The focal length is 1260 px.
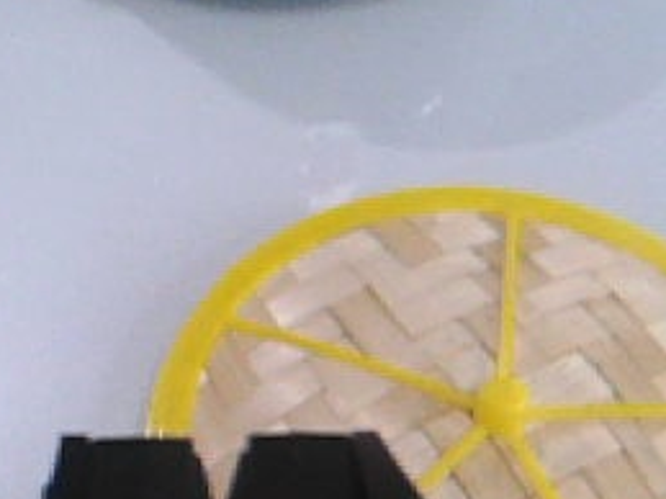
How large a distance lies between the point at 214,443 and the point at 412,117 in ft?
0.595

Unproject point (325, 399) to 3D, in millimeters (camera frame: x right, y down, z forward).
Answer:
(-3, 47, 404)

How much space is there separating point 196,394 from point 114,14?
214mm

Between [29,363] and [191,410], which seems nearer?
[191,410]

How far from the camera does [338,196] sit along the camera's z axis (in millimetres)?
496

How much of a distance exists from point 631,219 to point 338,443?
0.395m

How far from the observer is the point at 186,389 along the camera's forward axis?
0.417 meters

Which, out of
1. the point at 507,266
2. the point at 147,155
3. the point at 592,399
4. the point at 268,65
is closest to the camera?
the point at 592,399

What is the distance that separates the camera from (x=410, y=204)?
467 millimetres

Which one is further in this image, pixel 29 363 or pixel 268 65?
pixel 268 65

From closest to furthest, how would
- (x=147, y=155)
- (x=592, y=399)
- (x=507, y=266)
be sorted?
(x=592, y=399)
(x=507, y=266)
(x=147, y=155)

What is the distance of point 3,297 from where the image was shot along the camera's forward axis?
0.461 meters

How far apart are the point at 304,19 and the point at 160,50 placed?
0.066m

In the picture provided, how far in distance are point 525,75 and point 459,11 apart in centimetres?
4.7

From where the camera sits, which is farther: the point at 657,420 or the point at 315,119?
the point at 315,119

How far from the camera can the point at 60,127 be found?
514mm

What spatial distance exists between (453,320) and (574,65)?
0.170 meters

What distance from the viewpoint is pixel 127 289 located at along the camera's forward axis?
465 millimetres

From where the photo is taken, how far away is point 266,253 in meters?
0.454

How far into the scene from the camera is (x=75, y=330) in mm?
453

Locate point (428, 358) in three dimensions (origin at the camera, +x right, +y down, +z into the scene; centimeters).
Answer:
(3.0, 3.5, 41.0)

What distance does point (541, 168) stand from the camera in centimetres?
50.8

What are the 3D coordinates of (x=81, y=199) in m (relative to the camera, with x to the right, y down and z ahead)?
(-0.099, -0.020, 0.491)
